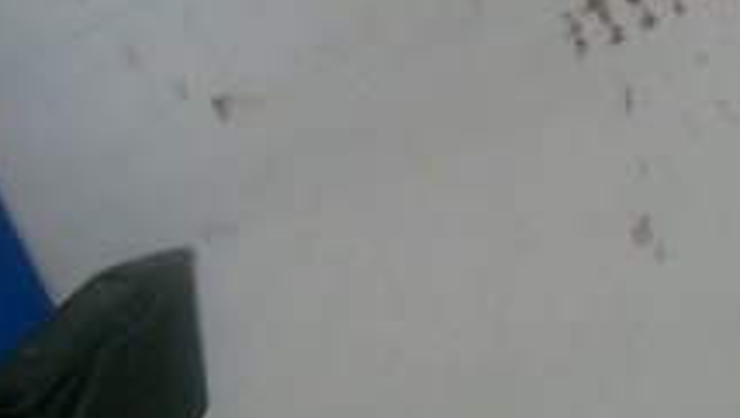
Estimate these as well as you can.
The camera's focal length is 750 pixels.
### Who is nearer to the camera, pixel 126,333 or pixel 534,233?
pixel 126,333

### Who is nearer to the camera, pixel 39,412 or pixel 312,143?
pixel 39,412

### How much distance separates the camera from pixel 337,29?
246 millimetres

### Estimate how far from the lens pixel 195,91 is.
250 millimetres

